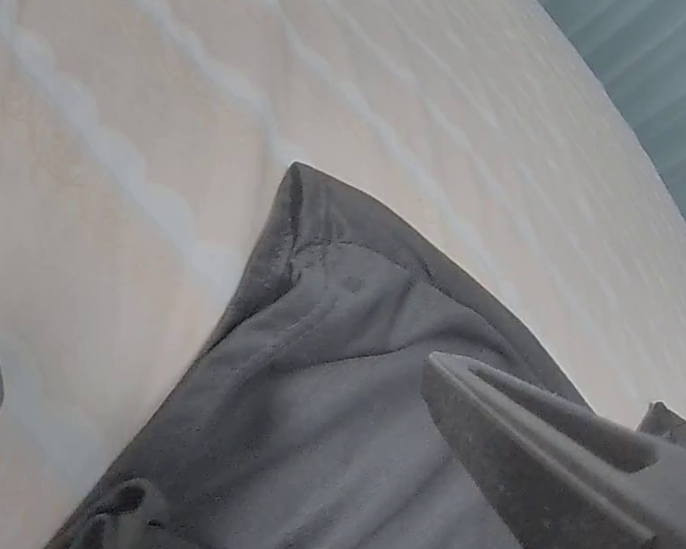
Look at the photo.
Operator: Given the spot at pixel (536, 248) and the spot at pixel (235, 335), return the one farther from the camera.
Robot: the spot at pixel (536, 248)
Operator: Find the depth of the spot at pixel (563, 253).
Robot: approx. 41.7 cm
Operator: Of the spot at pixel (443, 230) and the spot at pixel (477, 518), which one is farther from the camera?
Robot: the spot at pixel (443, 230)
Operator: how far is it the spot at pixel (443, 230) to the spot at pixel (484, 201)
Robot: approx. 7.1 cm
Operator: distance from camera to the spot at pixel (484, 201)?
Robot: approx. 33.7 cm
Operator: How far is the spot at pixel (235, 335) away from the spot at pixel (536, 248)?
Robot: approx. 29.2 cm
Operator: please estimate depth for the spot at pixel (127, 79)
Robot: approx. 16.3 cm
